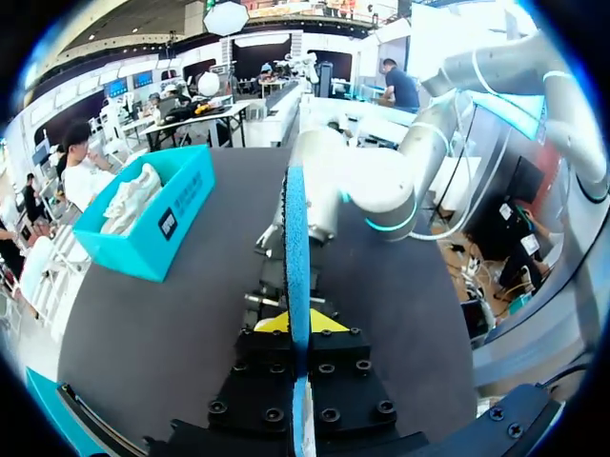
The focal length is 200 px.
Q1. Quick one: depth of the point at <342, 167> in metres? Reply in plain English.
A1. Somewhere near 0.284 m.

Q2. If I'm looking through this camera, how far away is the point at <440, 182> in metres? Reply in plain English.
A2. I'd say 1.579 m.

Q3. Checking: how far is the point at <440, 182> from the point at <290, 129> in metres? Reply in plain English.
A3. Just about 2.336 m.

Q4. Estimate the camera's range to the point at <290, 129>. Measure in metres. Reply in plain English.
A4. Depth: 2.910 m.

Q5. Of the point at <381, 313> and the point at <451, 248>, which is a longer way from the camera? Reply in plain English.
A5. The point at <451, 248>, it's more distant.

